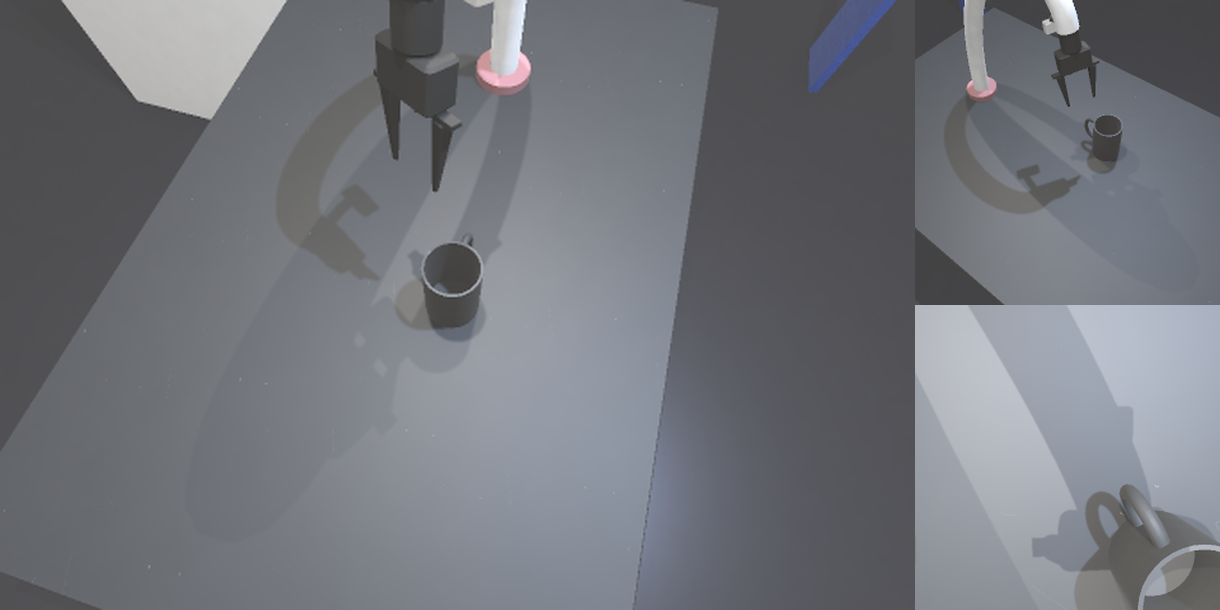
What's the distance from my viewpoint to the point at (1026, 353)? Give it in inches.
13.1 in

From where this photo was taken, how far away is the mug near (1186, 589)? Give it in inches.
13.2 in

Range to the point at (1024, 459)? Give it in inches.
13.3 in

From this vantage point, how far off is the point at (1085, 436)? Give it in inches.
13.3 in

distance from camera to the point at (1166, 472)? Give it in inches.
13.6 in

Find the distance between the point at (932, 406) and the camera. Give it in inches.
13.0 in

How far away from the viewer does the point at (1040, 608) sit? Give it in inches.
13.6 in

What's the as-the-crow-flies distance from the mug near (1186, 589) to the point at (1166, 472)? Give it in inches.
3.7 in

